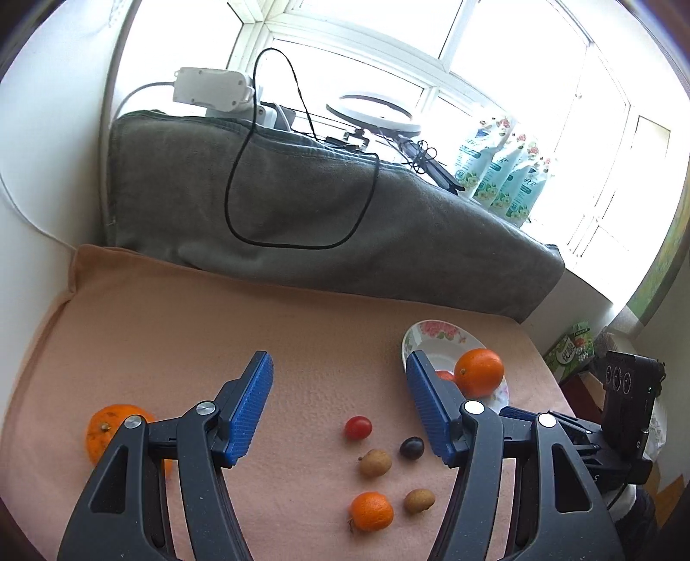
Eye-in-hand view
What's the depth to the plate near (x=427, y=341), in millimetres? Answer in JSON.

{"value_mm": 349}

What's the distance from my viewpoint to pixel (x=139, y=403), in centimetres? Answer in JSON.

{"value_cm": 16.9}

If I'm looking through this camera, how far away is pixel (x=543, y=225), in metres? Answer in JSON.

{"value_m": 1.287}

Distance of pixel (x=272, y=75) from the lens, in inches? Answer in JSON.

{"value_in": 29.6}

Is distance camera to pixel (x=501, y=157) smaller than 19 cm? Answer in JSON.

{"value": false}

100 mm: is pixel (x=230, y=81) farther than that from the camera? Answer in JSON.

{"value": true}

